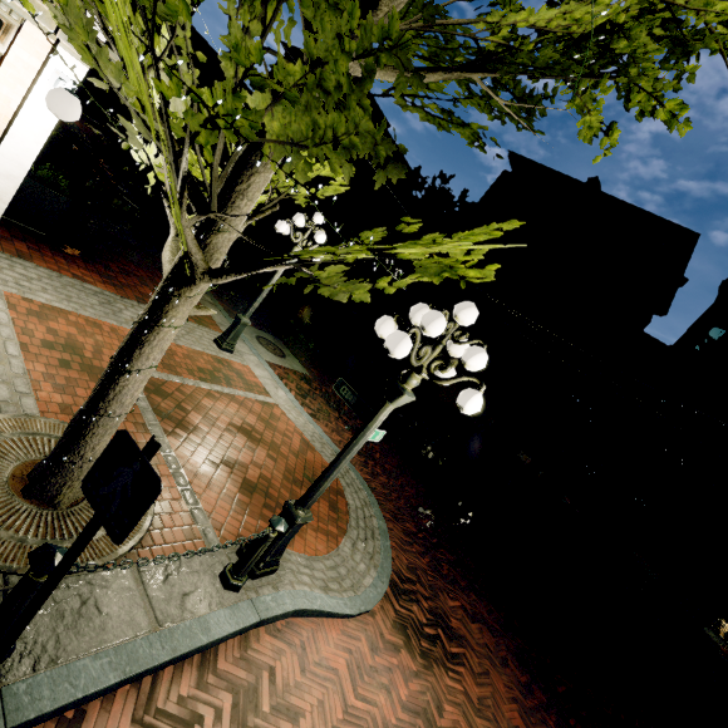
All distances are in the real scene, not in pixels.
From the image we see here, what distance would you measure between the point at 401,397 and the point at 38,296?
572cm

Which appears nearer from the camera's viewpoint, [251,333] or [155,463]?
[155,463]

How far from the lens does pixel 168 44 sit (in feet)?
6.79

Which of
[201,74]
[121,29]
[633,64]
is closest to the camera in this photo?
[121,29]

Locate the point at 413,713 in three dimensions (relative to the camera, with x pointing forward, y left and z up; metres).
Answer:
(4.42, -0.56, -3.92)

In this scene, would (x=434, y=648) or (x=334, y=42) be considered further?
(x=434, y=648)

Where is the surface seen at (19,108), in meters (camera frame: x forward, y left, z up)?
(4.65, 3.81, 2.82)

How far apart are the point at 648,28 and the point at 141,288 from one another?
30.6 ft

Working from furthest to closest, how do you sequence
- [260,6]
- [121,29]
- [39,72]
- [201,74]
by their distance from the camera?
[201,74] > [39,72] > [260,6] > [121,29]

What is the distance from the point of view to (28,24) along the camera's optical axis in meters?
4.39

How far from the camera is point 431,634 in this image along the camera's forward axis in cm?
582

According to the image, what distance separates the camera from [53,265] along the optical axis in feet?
23.8

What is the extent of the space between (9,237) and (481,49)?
311 inches

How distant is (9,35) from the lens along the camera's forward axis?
4444 millimetres

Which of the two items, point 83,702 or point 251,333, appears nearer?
point 83,702

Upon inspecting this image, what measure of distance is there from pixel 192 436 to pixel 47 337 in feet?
7.44

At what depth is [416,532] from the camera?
8.36 metres

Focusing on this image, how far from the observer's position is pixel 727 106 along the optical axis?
231ft

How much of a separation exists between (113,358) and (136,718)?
2.62 meters

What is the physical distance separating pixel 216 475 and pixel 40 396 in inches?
84.0

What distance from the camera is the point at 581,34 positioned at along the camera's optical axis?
10.3 feet

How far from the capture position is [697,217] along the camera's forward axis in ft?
243

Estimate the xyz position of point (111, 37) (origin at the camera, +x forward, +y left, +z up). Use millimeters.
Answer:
(2134, 1290, 1669)
